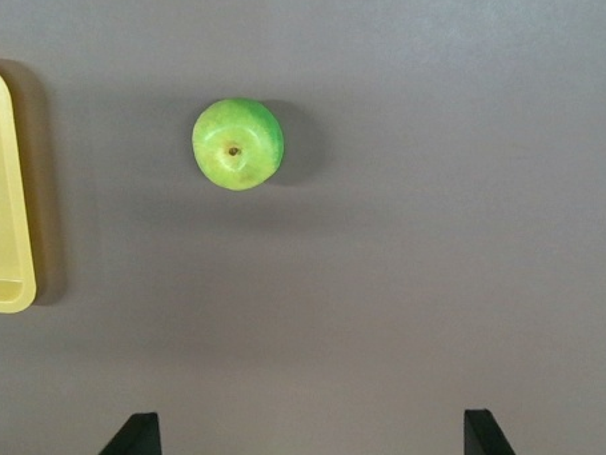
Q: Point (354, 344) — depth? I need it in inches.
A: about 23 in
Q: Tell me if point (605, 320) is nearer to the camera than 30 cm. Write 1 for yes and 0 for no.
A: 0
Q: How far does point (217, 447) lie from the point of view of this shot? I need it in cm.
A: about 65 cm
